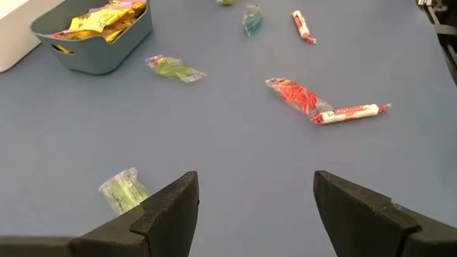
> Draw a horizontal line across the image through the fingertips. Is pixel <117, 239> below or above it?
Below
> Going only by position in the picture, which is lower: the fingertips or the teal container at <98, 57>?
The fingertips
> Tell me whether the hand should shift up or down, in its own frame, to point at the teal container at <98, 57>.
Up
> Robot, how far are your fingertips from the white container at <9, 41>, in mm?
428 mm
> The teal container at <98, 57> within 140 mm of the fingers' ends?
No
